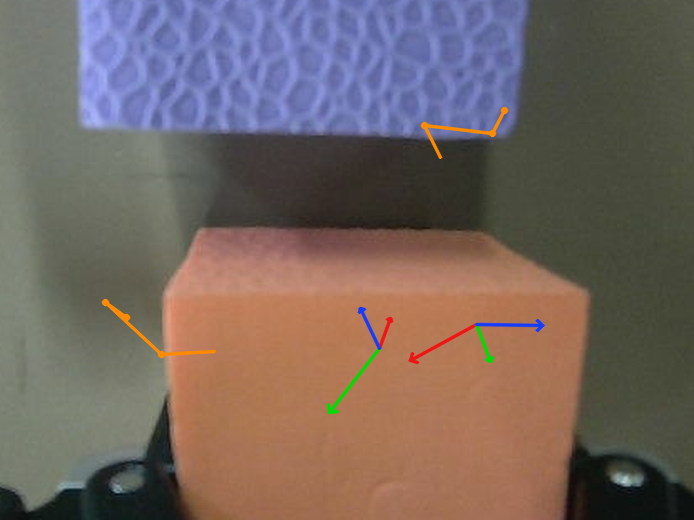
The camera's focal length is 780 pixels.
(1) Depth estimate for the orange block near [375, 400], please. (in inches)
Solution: 4.3 inches
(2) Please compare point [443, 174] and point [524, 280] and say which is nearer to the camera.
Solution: point [524, 280]
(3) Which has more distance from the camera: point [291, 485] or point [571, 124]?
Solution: point [571, 124]
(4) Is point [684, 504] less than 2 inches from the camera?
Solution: no
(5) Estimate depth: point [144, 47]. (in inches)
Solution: 3.9 inches
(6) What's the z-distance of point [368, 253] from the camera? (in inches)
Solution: 5.6 inches
